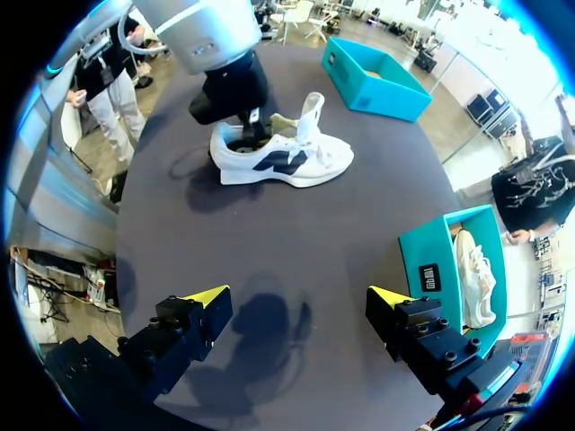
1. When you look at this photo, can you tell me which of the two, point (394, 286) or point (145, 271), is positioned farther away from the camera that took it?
point (394, 286)
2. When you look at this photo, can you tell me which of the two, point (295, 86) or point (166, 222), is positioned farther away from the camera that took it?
point (295, 86)
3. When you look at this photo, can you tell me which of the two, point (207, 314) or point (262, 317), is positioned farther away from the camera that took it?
point (262, 317)
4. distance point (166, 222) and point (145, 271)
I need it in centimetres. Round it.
11
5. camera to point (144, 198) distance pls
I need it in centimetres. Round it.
32
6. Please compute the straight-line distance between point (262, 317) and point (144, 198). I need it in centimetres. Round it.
36
